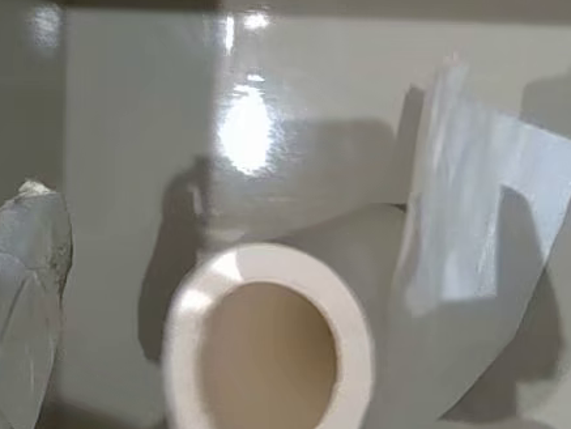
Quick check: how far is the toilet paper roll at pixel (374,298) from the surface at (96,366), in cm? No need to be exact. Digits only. 17
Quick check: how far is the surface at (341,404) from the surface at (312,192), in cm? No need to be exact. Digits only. 12
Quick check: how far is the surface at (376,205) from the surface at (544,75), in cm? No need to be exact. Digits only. 7
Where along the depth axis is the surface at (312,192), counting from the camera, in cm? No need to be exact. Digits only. 30
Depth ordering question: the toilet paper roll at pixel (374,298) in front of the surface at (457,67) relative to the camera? yes
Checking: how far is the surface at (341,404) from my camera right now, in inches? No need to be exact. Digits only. 7
